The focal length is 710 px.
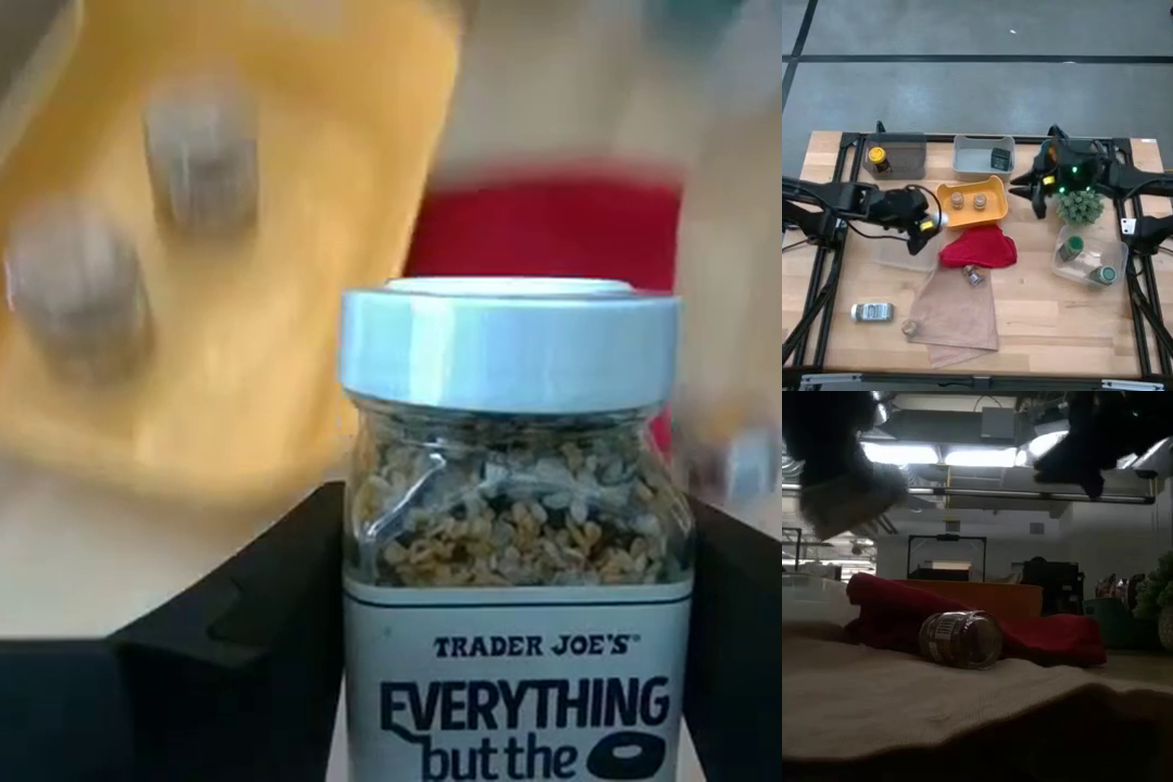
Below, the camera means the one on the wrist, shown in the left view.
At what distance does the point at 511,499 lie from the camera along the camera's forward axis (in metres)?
0.075

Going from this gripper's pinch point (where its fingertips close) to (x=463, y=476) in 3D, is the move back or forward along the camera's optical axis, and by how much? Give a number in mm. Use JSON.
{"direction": "back", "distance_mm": 33}

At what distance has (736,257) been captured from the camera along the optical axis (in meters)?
0.349

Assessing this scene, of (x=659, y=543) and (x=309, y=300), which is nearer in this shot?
(x=659, y=543)

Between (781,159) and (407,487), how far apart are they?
0.401 meters

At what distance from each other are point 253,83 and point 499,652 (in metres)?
0.294

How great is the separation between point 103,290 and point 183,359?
0.058 metres

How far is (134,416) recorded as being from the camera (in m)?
0.259

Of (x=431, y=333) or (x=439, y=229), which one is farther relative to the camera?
(x=439, y=229)

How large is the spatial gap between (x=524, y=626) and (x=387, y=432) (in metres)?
0.026

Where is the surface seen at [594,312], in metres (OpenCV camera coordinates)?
(0.021, -0.008, 0.073)

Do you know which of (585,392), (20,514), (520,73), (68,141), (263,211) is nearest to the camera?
(585,392)

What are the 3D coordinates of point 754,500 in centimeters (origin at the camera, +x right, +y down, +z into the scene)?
(15.6, 4.7, 29.3)

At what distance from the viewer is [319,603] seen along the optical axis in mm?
82

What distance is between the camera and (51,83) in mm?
256

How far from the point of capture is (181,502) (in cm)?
25.5

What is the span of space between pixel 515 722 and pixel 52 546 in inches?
8.32

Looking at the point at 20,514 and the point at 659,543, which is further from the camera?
the point at 20,514

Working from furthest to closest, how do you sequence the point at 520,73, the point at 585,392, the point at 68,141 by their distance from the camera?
the point at 520,73
the point at 68,141
the point at 585,392

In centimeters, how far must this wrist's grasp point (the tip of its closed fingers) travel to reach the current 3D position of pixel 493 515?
3.5

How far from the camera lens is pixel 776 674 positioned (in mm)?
69

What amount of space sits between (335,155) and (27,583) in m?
0.212

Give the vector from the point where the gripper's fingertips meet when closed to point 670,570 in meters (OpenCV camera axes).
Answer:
(0.017, 0.000, -0.033)

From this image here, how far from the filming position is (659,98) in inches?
15.03

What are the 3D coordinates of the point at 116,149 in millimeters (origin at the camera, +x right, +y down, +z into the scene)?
(-114, -101, 297)

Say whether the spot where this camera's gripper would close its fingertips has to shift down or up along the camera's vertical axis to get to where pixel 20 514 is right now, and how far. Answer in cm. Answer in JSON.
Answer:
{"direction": "down", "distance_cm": 2.2}

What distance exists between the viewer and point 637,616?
75 mm
